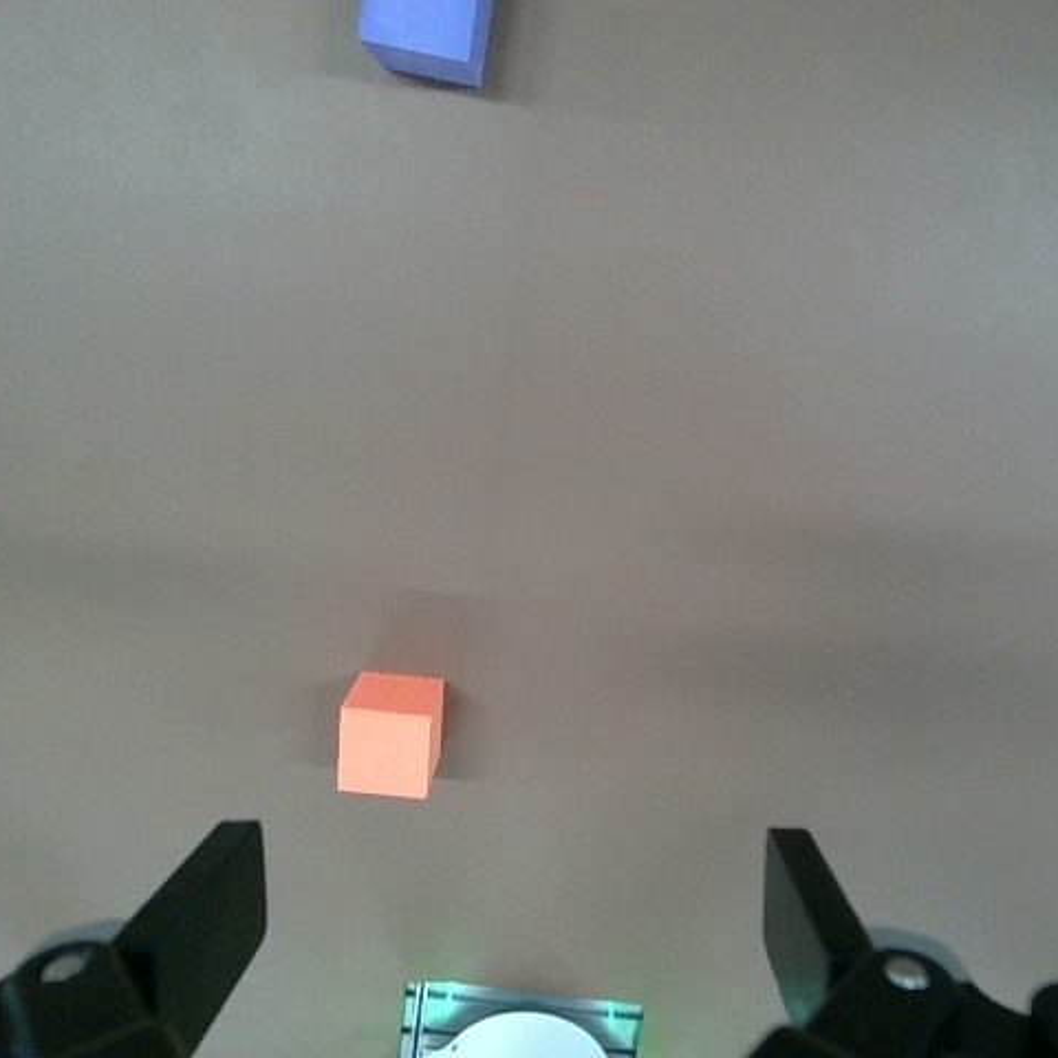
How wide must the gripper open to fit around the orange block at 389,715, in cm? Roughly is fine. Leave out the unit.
6
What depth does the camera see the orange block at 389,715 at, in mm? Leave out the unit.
555
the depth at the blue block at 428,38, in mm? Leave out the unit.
451
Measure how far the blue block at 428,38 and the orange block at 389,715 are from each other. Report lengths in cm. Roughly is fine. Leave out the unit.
40
